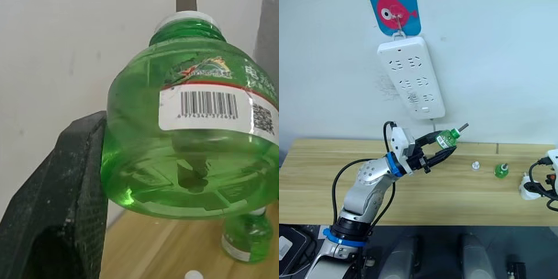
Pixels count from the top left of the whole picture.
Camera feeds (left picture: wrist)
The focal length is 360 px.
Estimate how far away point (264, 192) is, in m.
0.082
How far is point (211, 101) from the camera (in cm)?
7.3
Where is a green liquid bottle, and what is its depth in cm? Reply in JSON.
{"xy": [195, 139], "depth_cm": 7.0}
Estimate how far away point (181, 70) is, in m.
0.080
